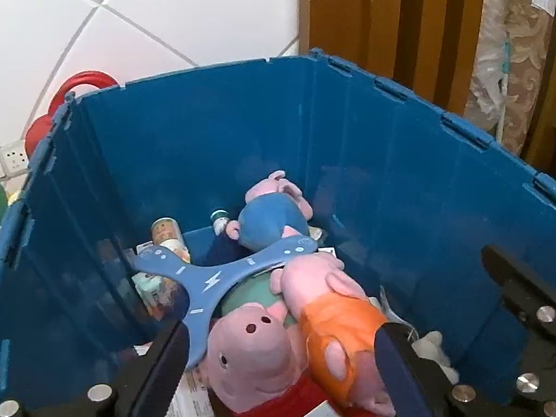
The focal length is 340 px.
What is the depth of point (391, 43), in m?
0.610
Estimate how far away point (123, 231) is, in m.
0.466
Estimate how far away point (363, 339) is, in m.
0.249
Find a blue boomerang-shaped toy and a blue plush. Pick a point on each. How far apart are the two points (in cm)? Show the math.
Blue boomerang-shaped toy: at (208, 284), depth ~ 38.1 cm
Blue plush: at (262, 220), depth ~ 46.3 cm
Offset across the image ~ 9.8 cm
Depth offset = 46.3 - 38.1 = 8.2 cm
Distance = sqrt(offset across the image**2 + depth offset**2) = sqrt(9.8**2 + 8.2**2) = 12.8 cm
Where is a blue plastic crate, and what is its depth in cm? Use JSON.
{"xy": [409, 187], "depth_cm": 35.0}
